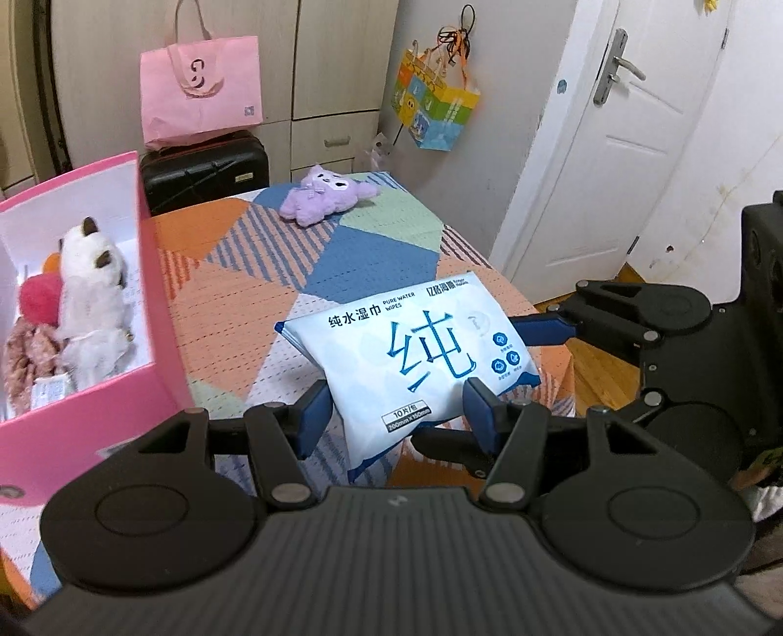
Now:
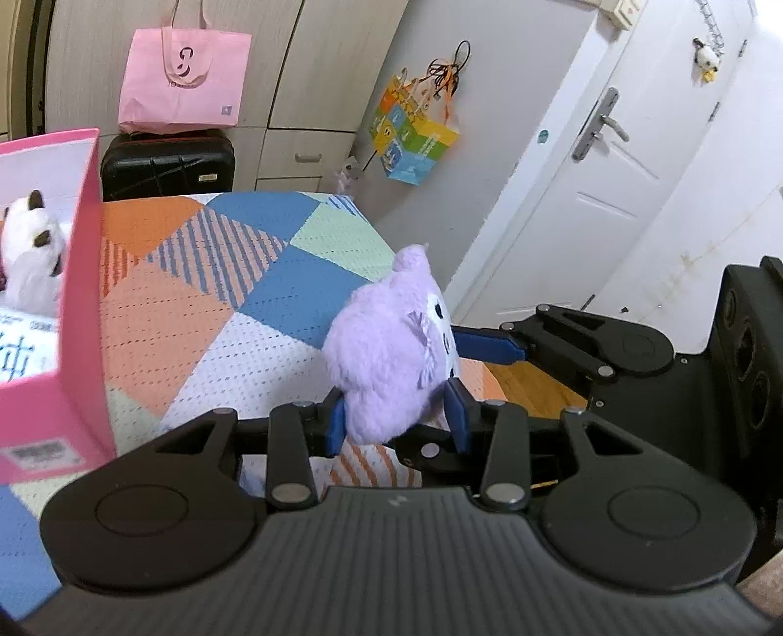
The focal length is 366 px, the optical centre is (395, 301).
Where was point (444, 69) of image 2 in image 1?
[453, 35]
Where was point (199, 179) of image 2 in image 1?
[236, 180]
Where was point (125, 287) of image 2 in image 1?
[190, 289]
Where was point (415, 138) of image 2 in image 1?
[438, 106]
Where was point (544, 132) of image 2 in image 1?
[562, 82]
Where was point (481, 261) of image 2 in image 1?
[523, 215]
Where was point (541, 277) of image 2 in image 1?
[583, 224]
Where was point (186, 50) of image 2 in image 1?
[197, 62]
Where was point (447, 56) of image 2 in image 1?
[453, 22]
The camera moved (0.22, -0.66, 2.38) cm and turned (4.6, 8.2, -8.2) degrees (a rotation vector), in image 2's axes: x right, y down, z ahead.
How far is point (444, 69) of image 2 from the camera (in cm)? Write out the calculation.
In image 1: (453, 35)
Lens distortion: too large to triangulate
Estimated depth ≈ 80.1 cm
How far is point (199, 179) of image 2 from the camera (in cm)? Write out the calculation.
In image 1: (236, 180)
Lens distortion: too large to triangulate
Estimated depth ≈ 75.3 cm
